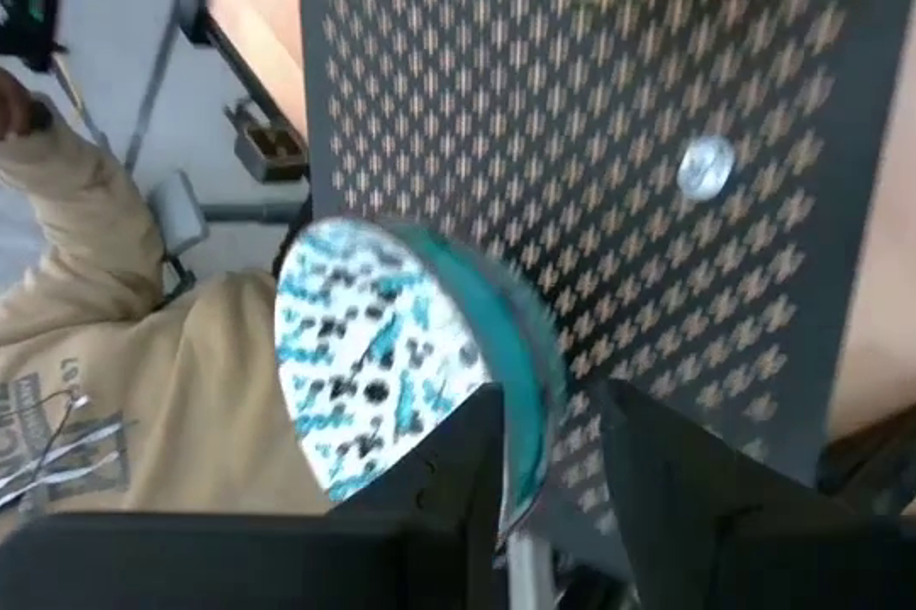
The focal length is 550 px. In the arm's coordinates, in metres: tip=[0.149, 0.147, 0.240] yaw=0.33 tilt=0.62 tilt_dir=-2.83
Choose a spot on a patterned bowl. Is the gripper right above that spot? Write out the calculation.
Patterned bowl: pixel (384, 363)
Where the gripper would land: (694, 283)
Offset right in the picture ≈ -0.101 m
Offset up in the picture ≈ -0.038 m
Picture right, in the arm's axes = (cos(yaw), sin(yaw)) = (cos(0.33), sin(0.33)) = (0.946, 0.324)
Picture up, in the arm's axes = (-sin(yaw), cos(yaw)) = (-0.324, 0.946)
Move = offset right × picture right + offset up × picture up = -0.101 × (0.946, 0.324) + (-0.038) × (-0.324, 0.946) = (-0.083, -0.069) m
Target = tip + move = (0.149, 0.147) + (-0.083, -0.069) = (0.066, 0.078) m
Distance to move = √((-0.083)² + (-0.069)²) = 0.108 m
Lined up (within 0.02 m)? 0.108 ≥ 0.02, so no
